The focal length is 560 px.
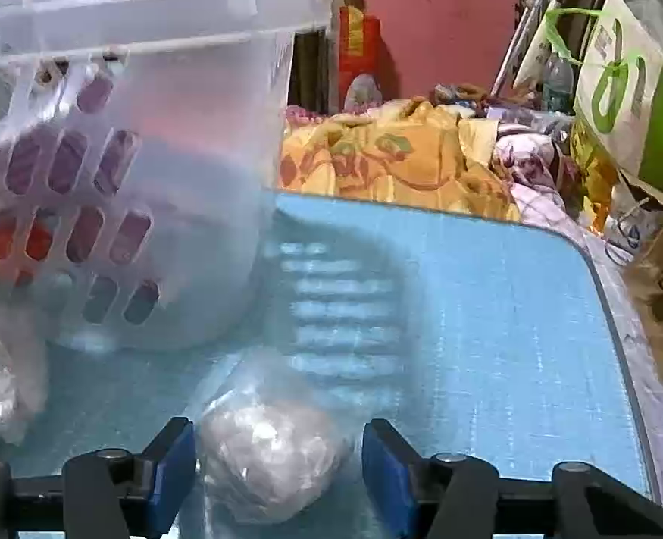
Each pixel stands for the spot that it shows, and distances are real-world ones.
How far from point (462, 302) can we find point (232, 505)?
0.465ft

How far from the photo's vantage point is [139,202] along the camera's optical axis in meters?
0.165

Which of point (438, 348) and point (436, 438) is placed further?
point (438, 348)

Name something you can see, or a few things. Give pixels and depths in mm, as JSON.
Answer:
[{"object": "silver-white wrapped ball", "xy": [269, 453], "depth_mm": 125}]

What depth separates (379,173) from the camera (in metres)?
0.842

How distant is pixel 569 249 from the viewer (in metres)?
0.283

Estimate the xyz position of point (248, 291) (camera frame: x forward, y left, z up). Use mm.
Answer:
(220, 32, -9)

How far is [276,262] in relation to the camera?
0.844 feet

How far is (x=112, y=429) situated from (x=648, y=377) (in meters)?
0.676

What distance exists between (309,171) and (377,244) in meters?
0.611

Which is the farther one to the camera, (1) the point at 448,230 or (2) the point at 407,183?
(2) the point at 407,183

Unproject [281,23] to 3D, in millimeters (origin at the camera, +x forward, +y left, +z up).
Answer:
(138, 12, 64)

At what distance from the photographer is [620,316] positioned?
2.418 ft

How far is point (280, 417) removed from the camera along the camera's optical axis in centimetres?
13.3

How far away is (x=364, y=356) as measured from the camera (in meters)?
0.206

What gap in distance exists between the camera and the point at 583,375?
7.88 inches

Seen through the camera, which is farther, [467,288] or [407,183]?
[407,183]

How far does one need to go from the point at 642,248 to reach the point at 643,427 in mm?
774
